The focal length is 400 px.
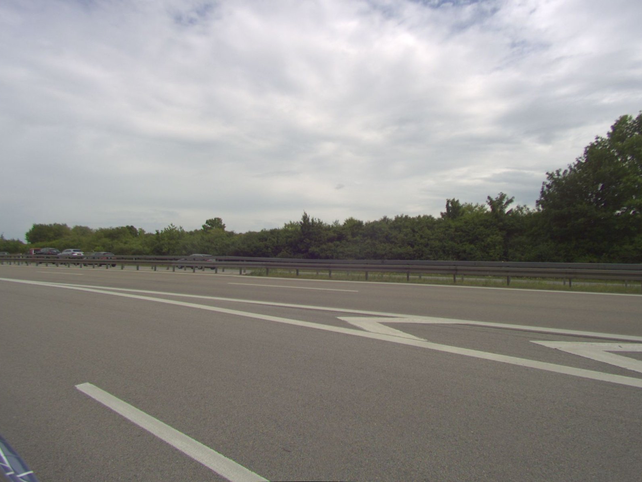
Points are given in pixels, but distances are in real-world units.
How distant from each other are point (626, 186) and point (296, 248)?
29.7 m

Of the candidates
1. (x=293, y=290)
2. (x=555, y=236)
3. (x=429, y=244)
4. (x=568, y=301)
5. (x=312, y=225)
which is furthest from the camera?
(x=312, y=225)

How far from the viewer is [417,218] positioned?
40266mm

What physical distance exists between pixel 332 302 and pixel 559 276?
900 cm

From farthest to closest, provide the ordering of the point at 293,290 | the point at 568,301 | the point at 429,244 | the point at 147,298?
the point at 429,244 > the point at 293,290 > the point at 147,298 > the point at 568,301

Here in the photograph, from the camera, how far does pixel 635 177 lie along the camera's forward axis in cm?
2852

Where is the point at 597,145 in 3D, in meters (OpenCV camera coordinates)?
(22.62, -7.63, 33.43)

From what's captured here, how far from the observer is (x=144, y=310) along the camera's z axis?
9365 mm

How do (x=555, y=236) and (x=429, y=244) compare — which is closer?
(x=555, y=236)

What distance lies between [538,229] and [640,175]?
24.5 feet

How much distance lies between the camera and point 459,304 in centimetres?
1008

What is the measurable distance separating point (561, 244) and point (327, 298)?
29.5 m

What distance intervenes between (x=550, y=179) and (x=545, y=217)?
10.3ft

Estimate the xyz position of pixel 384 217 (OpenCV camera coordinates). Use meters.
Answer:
(6.95, -2.47, 43.94)

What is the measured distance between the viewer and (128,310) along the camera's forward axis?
953 centimetres

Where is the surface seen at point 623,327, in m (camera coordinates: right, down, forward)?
(5.28, 1.47, 7.14)

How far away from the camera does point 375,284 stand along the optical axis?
1711 centimetres

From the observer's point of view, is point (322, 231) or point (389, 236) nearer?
point (389, 236)

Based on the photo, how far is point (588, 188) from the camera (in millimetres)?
30160

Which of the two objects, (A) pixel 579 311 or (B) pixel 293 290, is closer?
(A) pixel 579 311

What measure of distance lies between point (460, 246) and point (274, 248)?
67.6ft

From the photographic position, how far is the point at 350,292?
1338cm

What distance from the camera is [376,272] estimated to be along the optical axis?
18.1 meters
